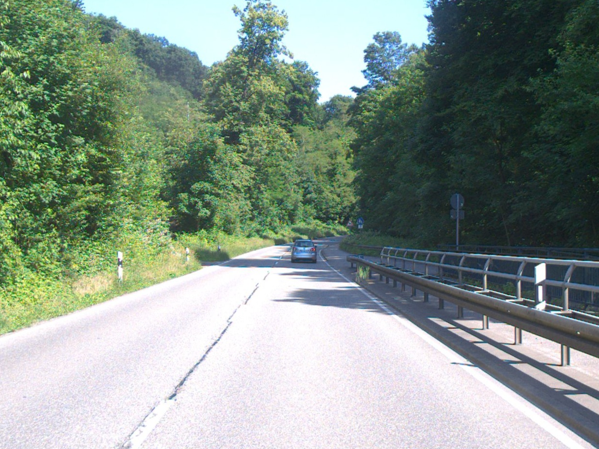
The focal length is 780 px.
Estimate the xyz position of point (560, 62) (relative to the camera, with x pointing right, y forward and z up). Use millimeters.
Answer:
(7625, 22915, 4504)

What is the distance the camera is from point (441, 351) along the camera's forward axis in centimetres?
1127

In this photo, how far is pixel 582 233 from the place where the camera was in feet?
104

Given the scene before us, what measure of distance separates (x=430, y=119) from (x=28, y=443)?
140 feet

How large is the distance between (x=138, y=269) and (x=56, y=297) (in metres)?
10.6

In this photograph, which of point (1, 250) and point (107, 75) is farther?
point (107, 75)

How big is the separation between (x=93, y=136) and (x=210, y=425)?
1830cm

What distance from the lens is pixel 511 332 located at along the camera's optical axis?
12.6 meters

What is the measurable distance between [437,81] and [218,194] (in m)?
25.5

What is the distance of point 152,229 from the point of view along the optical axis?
151 ft

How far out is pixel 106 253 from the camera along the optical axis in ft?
91.7

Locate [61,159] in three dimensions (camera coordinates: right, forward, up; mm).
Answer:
(-6412, 21220, 1672)

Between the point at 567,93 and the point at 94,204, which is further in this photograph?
the point at 94,204

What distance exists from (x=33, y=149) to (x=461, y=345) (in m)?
13.9

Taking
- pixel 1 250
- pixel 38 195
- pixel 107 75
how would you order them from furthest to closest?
pixel 107 75 → pixel 38 195 → pixel 1 250

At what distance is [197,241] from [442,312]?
45.8 meters

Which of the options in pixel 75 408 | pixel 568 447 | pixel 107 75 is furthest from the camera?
pixel 107 75

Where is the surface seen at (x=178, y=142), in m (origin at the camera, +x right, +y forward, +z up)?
(-10.68, 69.44, 6.91)

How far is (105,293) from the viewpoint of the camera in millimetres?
21385

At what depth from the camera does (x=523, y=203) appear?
34.6 metres

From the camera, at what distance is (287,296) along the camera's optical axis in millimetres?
22071

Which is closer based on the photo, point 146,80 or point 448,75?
point 146,80

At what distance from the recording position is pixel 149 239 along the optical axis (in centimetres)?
4264
